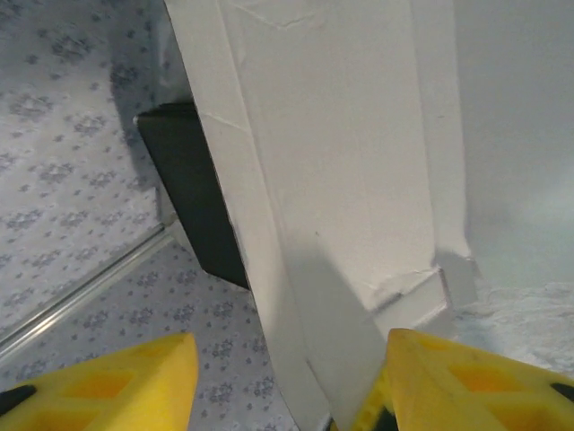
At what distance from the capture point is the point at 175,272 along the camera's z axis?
0.819m

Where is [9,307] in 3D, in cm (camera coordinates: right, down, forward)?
(-49.0, 16.1, 60.9)

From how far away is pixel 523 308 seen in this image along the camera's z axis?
361 millimetres

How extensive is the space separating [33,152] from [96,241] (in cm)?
26.7

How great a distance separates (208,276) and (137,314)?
0.567 ft

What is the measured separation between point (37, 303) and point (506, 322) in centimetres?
77.2

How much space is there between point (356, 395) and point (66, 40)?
0.482 meters

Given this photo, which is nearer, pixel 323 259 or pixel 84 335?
pixel 323 259

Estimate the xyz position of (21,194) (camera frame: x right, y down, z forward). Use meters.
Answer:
(-0.378, -0.030, 0.490)

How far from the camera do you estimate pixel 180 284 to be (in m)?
0.805

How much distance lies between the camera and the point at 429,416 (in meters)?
0.068

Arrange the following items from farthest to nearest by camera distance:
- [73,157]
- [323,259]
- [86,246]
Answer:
[86,246]
[73,157]
[323,259]

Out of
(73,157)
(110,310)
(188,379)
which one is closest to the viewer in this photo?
(188,379)

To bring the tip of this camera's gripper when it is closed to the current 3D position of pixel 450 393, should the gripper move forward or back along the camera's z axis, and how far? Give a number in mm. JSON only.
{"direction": "back", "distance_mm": 32}

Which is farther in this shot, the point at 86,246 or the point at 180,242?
the point at 180,242

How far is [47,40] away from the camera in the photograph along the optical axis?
15.53 inches

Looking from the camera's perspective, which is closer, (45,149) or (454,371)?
(454,371)

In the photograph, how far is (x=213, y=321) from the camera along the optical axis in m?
0.769

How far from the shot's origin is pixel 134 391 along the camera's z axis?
64mm

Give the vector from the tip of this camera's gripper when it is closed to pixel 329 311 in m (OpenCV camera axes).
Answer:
(0.024, 0.022, 0.117)

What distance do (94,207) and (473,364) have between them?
680 mm

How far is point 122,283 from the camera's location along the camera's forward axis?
774 mm

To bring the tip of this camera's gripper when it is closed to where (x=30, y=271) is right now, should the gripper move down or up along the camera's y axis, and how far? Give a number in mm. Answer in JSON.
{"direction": "down", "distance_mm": 60}

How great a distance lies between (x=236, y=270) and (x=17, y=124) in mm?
345

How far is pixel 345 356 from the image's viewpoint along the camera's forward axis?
22.2 cm

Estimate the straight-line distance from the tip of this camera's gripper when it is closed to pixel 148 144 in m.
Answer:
0.475

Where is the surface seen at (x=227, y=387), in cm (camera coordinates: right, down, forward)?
(-12.2, 34.3, 69.6)
